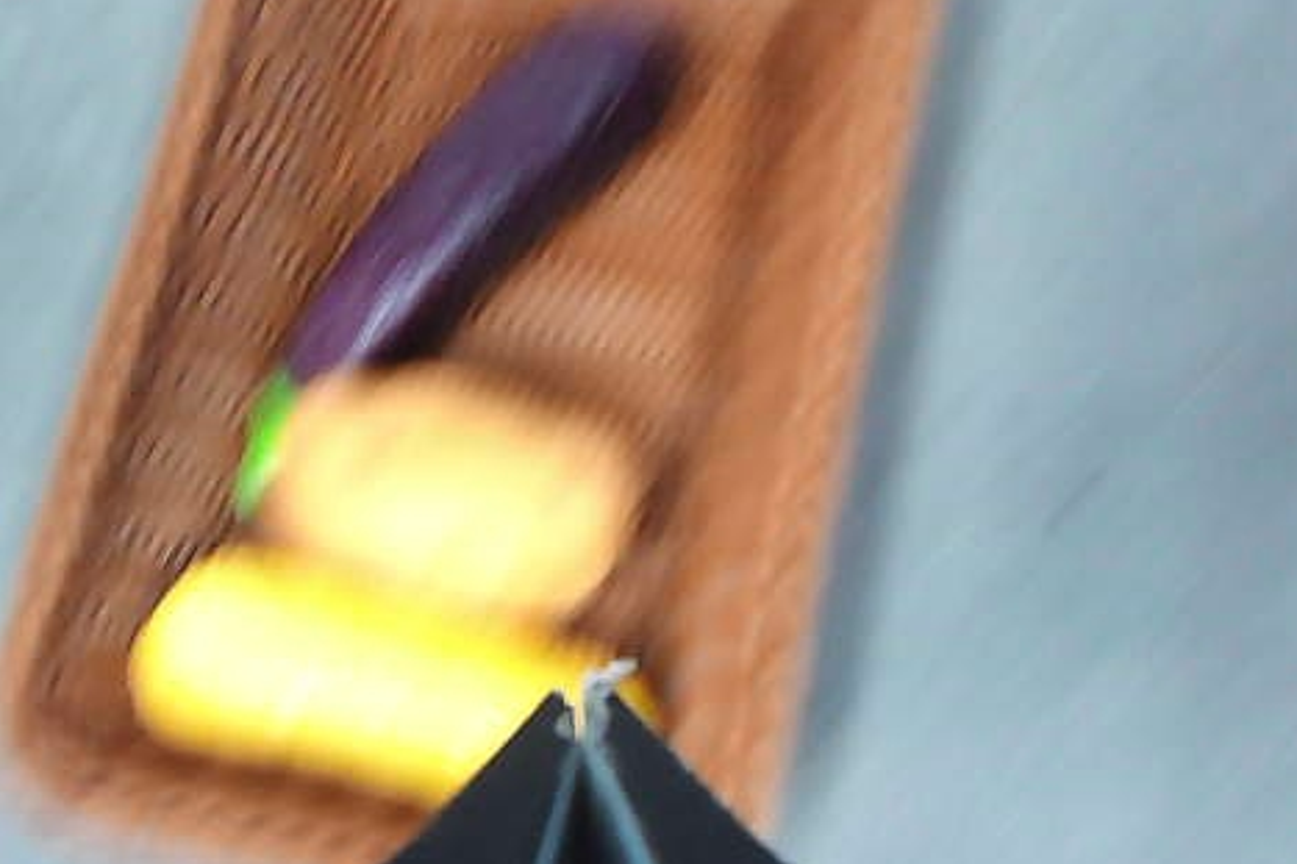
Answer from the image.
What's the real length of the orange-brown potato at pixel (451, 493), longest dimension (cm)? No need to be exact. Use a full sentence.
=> The estimated length of the orange-brown potato at pixel (451, 493) is 9 centimetres.
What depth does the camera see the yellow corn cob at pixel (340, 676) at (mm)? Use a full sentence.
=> Looking through the camera, the yellow corn cob at pixel (340, 676) is about 309 millimetres away.
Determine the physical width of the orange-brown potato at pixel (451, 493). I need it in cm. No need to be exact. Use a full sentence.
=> Side to side, the width of the orange-brown potato at pixel (451, 493) is about 5 centimetres.
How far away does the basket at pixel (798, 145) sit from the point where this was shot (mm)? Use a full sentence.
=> Relative to the camera, the basket at pixel (798, 145) sits at a depth of 370 millimetres.
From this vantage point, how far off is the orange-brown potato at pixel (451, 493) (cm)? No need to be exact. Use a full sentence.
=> Relative to the camera, the orange-brown potato at pixel (451, 493) sits at a depth of 30 centimetres.
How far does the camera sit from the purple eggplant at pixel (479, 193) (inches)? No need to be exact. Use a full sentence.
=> The z-distance from the camera to the purple eggplant at pixel (479, 193) is 13 inches.
